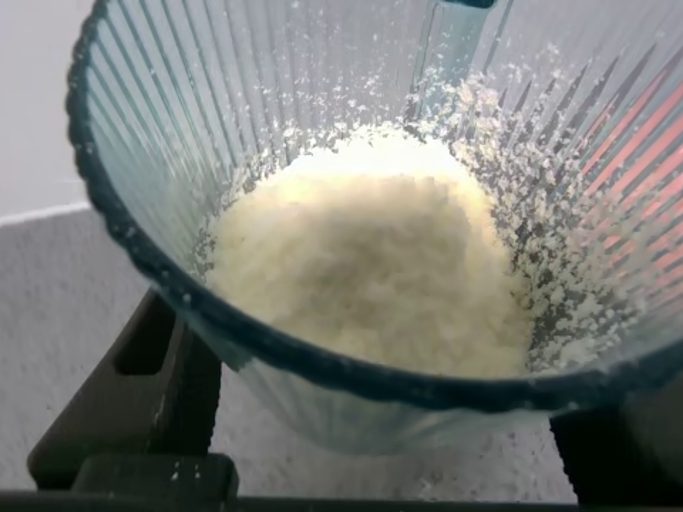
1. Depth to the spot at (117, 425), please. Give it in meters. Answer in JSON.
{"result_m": 0.069}
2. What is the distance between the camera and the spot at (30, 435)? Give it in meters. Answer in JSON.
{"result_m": 0.286}
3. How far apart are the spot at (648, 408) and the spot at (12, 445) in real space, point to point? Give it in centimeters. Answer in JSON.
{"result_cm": 34.6}
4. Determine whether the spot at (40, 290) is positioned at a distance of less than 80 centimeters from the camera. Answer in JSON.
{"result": true}
